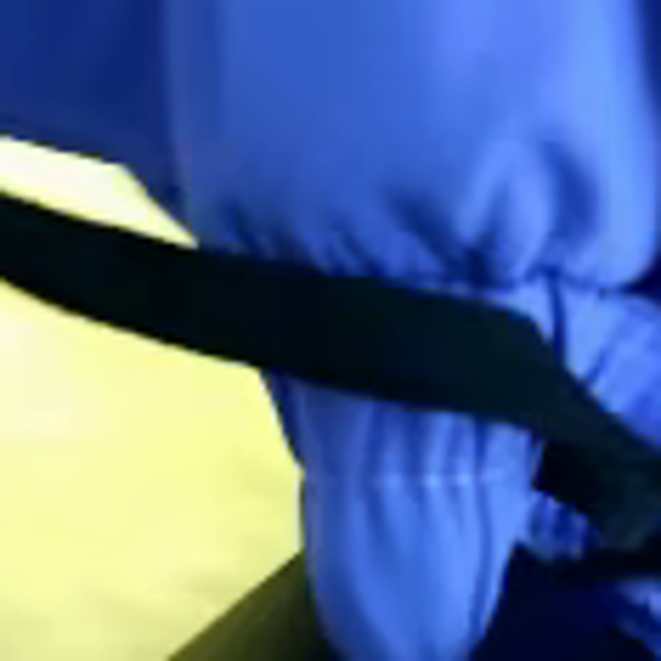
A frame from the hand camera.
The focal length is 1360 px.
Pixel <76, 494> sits 18.8 centimetres from the camera.
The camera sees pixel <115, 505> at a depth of 19.0 centimetres.
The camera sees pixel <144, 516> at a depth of 19.2 centimetres.
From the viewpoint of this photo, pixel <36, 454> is 18.4 centimetres away.
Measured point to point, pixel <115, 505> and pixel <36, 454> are 1.4 centimetres apart.
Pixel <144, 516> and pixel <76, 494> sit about 1.0 centimetres from each other.
